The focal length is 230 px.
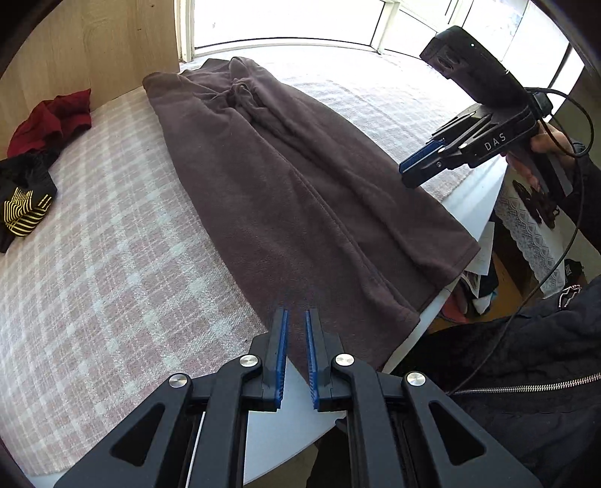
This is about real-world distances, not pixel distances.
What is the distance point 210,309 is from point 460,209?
0.340 meters

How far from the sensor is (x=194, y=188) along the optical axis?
203 mm

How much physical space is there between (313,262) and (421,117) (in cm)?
48.9

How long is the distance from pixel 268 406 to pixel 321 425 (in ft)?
0.355

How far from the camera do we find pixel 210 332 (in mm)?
157

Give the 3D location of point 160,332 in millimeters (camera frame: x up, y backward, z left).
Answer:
(-62, -149, 106)

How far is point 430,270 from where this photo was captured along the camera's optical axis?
0.627ft

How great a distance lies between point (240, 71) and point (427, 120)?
0.425 metres

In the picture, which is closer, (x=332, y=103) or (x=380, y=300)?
(x=380, y=300)

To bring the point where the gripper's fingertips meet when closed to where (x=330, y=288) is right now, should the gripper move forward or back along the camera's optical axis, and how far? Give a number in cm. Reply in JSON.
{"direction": "forward", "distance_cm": 4.3}

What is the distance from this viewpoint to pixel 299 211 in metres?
0.191

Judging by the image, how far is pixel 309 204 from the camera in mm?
193

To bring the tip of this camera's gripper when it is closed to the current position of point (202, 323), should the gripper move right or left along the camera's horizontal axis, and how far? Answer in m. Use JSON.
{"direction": "left", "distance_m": 0.072}

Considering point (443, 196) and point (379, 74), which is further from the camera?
point (379, 74)

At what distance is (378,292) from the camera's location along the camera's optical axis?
0.559ft

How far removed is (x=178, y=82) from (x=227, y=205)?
0.984 feet

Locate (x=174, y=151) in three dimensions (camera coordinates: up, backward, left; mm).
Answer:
(117, -219, 141)

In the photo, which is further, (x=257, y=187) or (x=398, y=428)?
(x=257, y=187)

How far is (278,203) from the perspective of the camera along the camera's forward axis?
0.633 feet

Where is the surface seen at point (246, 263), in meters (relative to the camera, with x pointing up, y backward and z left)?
(-0.008, -0.176, 0.040)

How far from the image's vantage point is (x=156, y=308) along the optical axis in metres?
0.157

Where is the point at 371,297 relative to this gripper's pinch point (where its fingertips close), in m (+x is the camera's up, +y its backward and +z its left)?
(0.001, -0.037, -0.056)

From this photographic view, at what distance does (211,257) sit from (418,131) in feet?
1.451

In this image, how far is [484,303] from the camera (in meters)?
0.659

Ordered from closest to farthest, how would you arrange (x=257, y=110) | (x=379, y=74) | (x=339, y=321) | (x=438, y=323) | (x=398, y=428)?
(x=398, y=428) < (x=339, y=321) < (x=257, y=110) < (x=379, y=74) < (x=438, y=323)

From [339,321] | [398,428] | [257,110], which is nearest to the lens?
[398,428]

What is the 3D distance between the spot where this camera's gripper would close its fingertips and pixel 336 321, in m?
0.046
